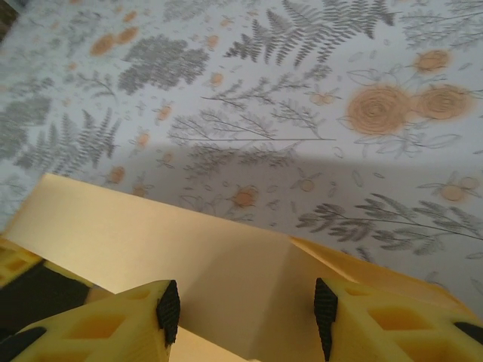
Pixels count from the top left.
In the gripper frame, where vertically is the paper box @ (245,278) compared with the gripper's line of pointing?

It's 0.6 cm up.

